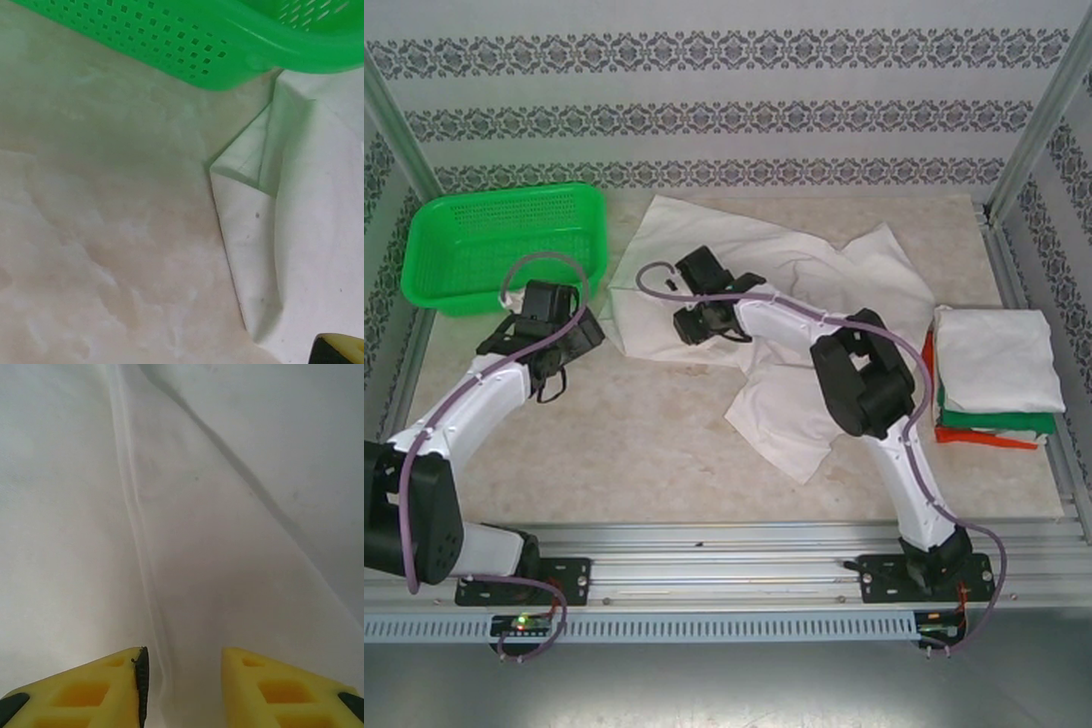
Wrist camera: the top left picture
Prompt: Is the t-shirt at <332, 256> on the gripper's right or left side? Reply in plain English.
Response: For the t-shirt at <332, 256>, it's right.

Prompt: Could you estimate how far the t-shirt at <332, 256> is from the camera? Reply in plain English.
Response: Somewhere near 9.4 inches.

